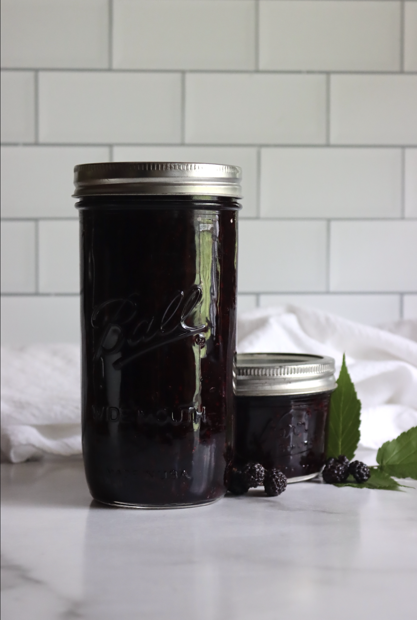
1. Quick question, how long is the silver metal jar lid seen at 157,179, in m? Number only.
0.092
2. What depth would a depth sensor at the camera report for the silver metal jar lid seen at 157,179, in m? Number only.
0.601
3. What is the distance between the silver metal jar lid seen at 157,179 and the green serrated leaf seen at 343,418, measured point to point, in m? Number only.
0.220
